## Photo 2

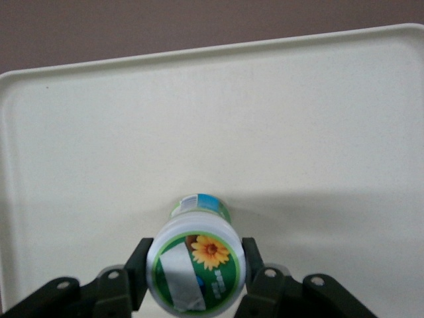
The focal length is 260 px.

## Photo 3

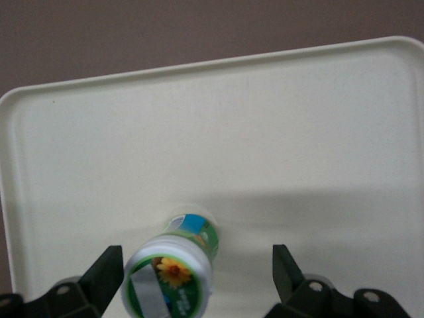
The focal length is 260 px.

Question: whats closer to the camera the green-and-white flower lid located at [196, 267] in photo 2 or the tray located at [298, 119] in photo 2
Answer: I'd say the green-and-white flower lid.

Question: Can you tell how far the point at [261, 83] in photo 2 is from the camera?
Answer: About 212 mm from the camera.

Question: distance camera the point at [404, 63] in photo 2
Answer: Approximately 201 mm.

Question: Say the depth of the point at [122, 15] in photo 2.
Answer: Roughly 222 mm from the viewpoint.

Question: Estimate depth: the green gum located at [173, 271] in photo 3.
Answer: The green gum located at [173, 271] in photo 3 sits about 148 mm away.

